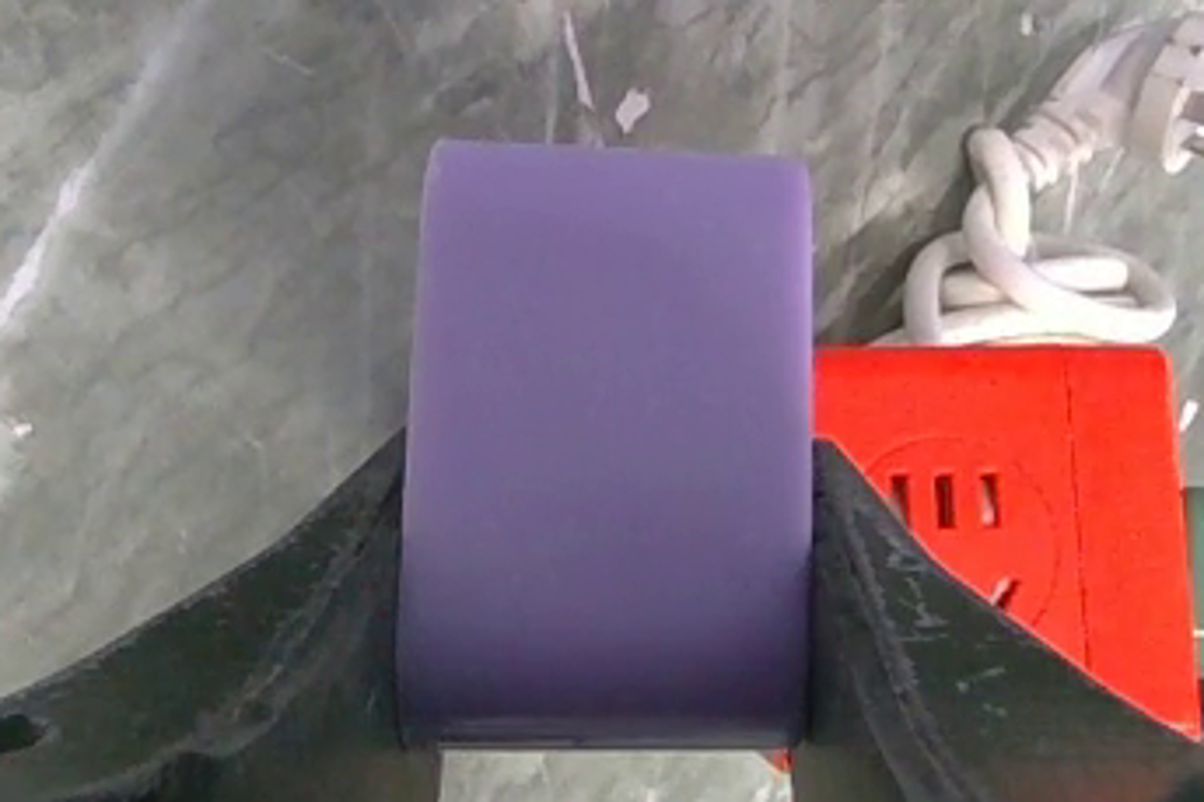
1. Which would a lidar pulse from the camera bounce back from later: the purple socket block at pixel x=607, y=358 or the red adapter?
the red adapter
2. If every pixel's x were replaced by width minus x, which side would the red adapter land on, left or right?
left
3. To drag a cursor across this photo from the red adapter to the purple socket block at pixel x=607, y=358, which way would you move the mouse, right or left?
left
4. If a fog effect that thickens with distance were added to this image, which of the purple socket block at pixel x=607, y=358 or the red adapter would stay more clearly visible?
the purple socket block
